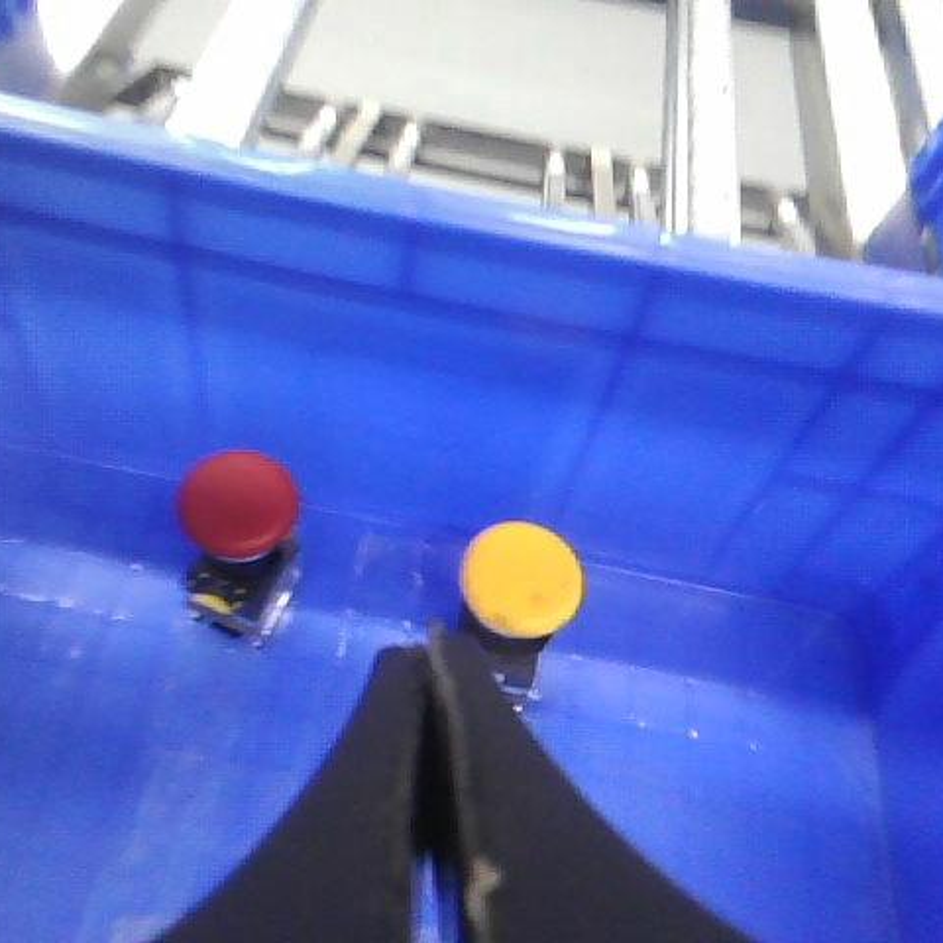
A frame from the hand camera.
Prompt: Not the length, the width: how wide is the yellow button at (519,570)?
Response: ~37 mm

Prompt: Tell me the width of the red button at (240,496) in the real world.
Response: ~36 mm

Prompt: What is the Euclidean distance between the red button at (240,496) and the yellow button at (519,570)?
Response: ~89 mm

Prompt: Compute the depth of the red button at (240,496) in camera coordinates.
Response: ~296 mm

